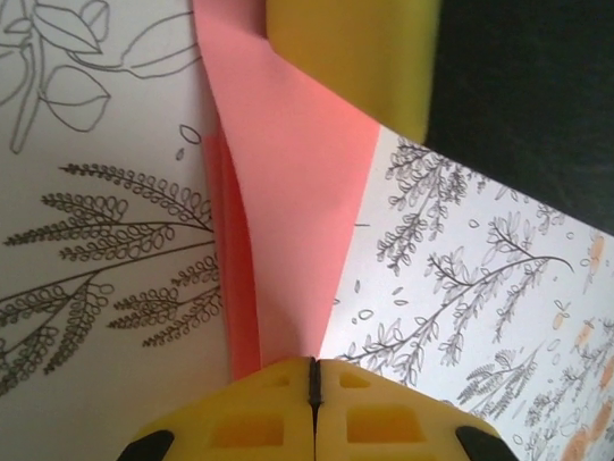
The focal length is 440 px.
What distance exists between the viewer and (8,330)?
6.9cm

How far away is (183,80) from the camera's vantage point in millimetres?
76

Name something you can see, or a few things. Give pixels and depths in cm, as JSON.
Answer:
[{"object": "paper", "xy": [291, 195], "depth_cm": 9.4}]

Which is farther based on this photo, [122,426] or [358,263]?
[358,263]

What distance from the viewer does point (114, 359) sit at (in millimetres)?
81

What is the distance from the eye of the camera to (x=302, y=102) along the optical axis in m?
0.090

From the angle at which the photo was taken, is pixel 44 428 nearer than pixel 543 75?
No

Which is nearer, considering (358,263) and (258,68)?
(258,68)

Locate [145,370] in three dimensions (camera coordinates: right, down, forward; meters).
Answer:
(-0.031, 0.027, 0.085)

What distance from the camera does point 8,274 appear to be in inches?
2.66

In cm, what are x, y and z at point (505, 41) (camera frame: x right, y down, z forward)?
(2.2, -2.1, 4.9)

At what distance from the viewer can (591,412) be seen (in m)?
0.270

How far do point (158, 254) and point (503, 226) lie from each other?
12.1 cm

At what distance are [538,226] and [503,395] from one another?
0.073 m

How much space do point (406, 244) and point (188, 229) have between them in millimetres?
65

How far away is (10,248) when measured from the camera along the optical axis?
0.219 feet

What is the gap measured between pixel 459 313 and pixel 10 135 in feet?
0.443

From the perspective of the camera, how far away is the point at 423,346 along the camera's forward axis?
0.142 meters
